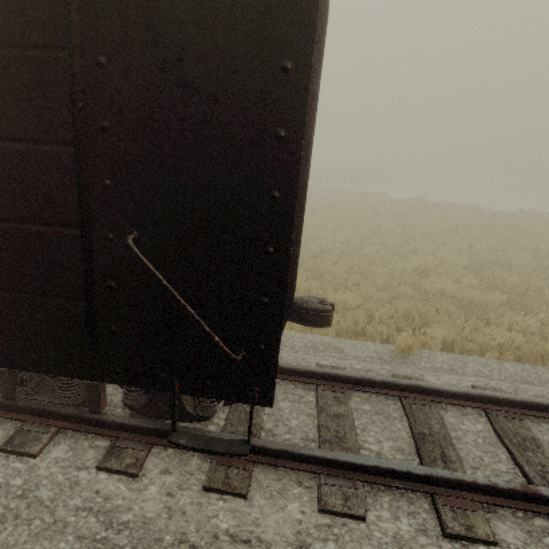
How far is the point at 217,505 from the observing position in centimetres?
346

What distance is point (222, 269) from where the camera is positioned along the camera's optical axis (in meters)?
2.72

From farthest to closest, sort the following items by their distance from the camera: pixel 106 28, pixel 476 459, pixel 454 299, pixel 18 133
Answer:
pixel 454 299, pixel 476 459, pixel 18 133, pixel 106 28

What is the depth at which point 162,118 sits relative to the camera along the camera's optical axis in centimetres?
247

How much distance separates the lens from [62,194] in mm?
2636

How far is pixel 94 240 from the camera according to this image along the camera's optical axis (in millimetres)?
2712

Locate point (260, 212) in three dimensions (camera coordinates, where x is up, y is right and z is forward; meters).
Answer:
(0.36, -0.10, 2.60)

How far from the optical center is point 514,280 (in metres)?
11.9

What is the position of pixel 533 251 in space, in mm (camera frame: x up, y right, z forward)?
(725, 8727, 15900)

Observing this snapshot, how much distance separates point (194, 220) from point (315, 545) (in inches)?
105

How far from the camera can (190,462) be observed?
3.88 meters

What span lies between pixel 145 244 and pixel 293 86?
4.18ft

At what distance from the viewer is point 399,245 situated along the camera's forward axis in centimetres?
1383

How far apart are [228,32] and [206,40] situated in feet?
0.40

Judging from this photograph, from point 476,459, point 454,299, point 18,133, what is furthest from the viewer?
point 454,299

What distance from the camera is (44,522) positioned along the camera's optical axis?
125 inches

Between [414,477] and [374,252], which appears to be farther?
[374,252]

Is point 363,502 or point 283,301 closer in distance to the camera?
point 283,301

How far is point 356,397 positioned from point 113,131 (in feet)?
13.6

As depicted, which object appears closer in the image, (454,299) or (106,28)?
(106,28)
